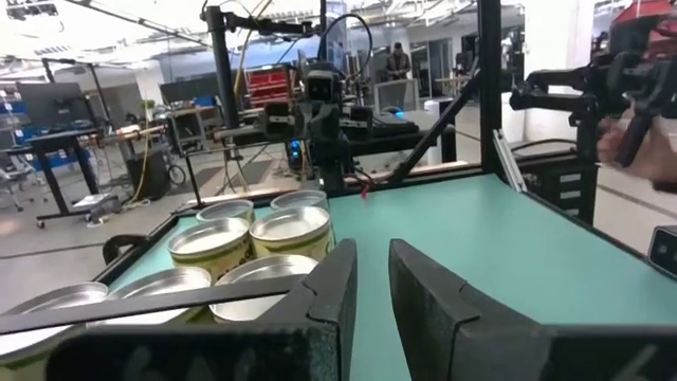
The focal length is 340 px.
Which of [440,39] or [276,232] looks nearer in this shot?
[276,232]

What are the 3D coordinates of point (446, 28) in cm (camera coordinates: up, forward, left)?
(217.7, 447.7, -138.7)

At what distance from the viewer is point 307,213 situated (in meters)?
0.299

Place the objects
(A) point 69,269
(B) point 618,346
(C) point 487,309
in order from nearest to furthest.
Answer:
(B) point 618,346
(C) point 487,309
(A) point 69,269

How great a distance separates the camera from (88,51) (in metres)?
4.486

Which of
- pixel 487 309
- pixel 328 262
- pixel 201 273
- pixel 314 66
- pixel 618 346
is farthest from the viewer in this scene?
pixel 314 66

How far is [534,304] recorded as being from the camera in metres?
0.350

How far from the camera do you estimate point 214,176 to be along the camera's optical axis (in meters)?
4.817

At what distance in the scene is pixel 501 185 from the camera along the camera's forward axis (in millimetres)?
687

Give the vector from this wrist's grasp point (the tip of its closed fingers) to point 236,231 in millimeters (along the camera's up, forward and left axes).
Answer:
(-12, 171, 96)

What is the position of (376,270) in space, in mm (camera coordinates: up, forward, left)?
(-102, 456, -46)

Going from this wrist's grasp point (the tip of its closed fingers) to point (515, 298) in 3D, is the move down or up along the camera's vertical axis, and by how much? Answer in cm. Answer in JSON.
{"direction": "down", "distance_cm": 9.3}

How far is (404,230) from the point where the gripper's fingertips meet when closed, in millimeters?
464

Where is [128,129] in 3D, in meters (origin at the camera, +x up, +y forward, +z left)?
(0.856, 4.544, 2.847)

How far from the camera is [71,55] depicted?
4.463m

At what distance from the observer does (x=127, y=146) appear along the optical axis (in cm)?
440.7

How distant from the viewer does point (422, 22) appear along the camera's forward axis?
14.644 ft

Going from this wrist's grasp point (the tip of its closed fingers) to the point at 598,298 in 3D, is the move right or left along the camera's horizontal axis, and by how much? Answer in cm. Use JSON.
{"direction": "right", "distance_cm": 25.0}

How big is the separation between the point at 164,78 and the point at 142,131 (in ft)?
3.272

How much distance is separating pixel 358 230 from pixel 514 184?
0.333 metres

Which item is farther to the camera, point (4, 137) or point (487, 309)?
point (4, 137)

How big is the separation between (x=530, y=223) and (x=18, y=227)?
17.205 feet

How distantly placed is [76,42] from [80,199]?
2.057m

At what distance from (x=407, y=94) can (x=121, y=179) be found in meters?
3.794

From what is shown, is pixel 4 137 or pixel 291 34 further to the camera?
pixel 4 137

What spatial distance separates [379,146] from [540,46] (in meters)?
3.388

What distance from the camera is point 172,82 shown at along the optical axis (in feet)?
16.494
